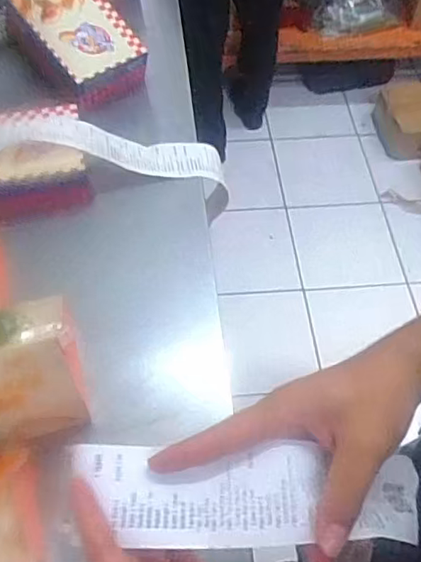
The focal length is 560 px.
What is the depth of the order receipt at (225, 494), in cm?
32.0
